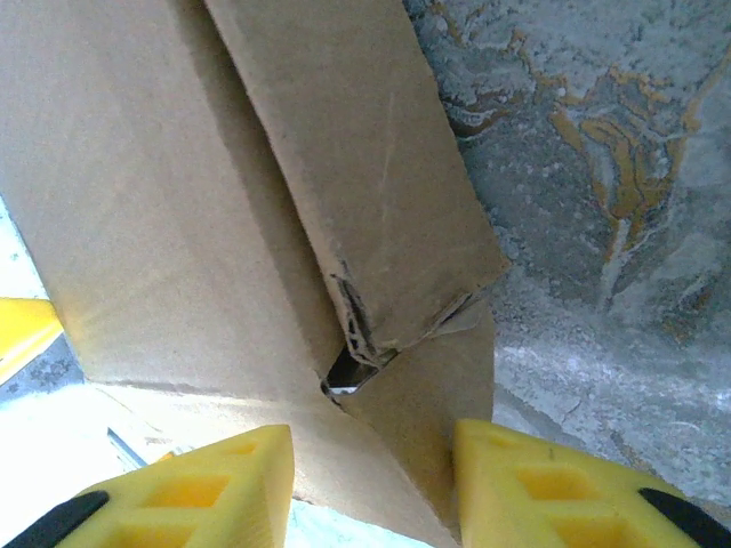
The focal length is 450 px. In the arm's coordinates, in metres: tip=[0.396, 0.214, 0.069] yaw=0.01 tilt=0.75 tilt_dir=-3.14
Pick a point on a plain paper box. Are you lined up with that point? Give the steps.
Plain paper box: pixel (149, 196)
Going straight down, the gripper lands at: (372, 443)
Gap right in the picture: about -0.079 m
Gap up in the picture: about 0.041 m
Picture right, in the arm's axes = (cos(yaw), sin(yaw)) = (cos(0.01), sin(0.01)) = (1.000, 0.010)
Picture up, in the arm's axes = (-sin(yaw), cos(yaw)) = (-0.010, 1.000)
Move = gap right * picture right + gap up * picture up = -0.079 * (1.000, 0.010) + 0.041 * (-0.010, 1.000) = (-0.079, 0.040) m
Target = tip + move = (0.396, 0.214) + (-0.079, 0.040) = (0.317, 0.254) m
Distance to move = sqrt((-0.079)^2 + 0.040^2) = 0.089 m
Lined up (within 0.02 m)? 0.089 >= 0.02, so no
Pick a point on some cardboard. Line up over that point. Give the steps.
Cardboard: pixel (336, 73)
Going straight down, the gripper lands at: (372, 443)
Gap right in the picture: about -0.019 m
Gap up in the picture: about 0.071 m
Picture right, in the arm's axes = (cos(yaw), sin(yaw)) = (cos(0.01), sin(0.01)) = (1.000, 0.010)
Picture up, in the arm's axes = (-sin(yaw), cos(yaw)) = (-0.010, 1.000)
Move = gap right * picture right + gap up * picture up = -0.019 * (1.000, 0.010) + 0.071 * (-0.010, 1.000) = (-0.020, 0.071) m
Target = tip + move = (0.396, 0.214) + (-0.020, 0.071) = (0.376, 0.285) m
Distance to move = sqrt((-0.020)^2 + 0.071^2) = 0.074 m
Lined up already (within 0.02 m)? 0.074 >= 0.02, so no
